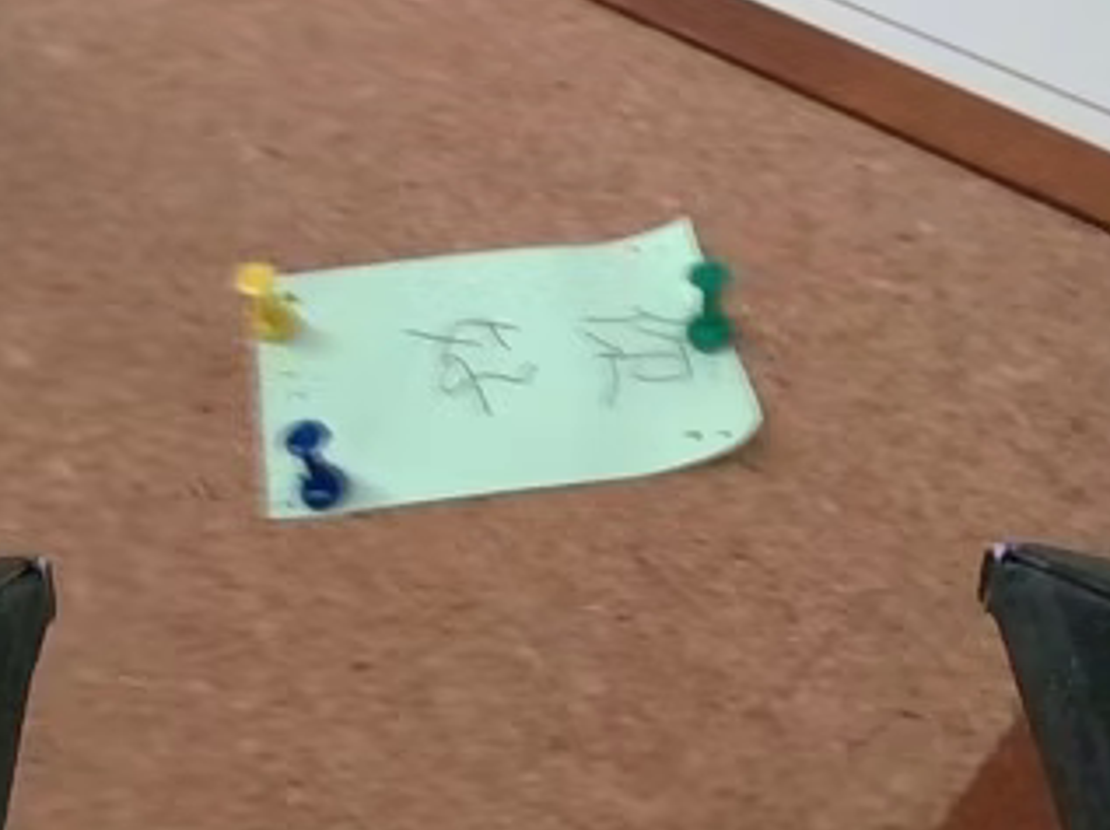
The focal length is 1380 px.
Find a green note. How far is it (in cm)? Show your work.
Pixel: (498, 376)
Endpoints: (253, 395), (737, 343)
Size in the image = sqrt((737 - 253)^2 + (395 - 343)^2) = 487 px
Real size ≈ 7.7 cm
Depth = focal length * real size / size in the image = 1380 * 7.7 / 487 = 21.8 cm
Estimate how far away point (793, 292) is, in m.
0.225
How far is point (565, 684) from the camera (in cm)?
18.2
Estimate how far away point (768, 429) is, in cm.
20.7
